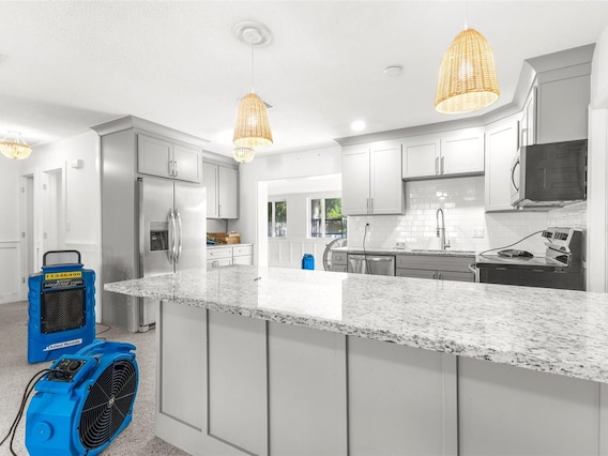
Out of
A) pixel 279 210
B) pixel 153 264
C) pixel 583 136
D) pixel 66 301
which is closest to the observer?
pixel 583 136

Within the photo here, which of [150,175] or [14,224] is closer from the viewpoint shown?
[150,175]

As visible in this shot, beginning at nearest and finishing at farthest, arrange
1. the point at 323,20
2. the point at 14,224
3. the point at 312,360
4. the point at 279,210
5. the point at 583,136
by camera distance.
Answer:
the point at 312,360, the point at 323,20, the point at 583,136, the point at 14,224, the point at 279,210

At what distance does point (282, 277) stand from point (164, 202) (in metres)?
2.90

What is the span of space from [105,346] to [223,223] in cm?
449

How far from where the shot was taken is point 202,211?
474cm

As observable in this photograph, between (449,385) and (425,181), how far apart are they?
385 cm

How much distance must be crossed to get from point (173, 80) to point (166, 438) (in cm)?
276

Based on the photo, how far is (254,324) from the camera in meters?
1.55

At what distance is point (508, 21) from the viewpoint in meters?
2.12

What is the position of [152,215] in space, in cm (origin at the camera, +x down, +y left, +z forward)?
(-15, 186, 404)

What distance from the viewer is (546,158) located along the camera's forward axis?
2.53 metres

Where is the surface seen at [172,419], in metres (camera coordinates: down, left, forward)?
(1.08, 0.74, 1.86)

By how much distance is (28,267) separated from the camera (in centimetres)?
547

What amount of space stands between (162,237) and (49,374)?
107 inches

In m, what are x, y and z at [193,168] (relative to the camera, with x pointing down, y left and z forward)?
(-0.86, 1.61, 4.79)

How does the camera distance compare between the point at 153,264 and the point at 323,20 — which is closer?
the point at 323,20

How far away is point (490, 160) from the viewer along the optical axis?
12.5 ft

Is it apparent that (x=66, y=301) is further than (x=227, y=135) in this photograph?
No

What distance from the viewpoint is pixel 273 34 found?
2247mm

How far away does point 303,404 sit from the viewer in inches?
55.6

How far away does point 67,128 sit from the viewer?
429 cm

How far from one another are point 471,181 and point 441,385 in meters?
3.75
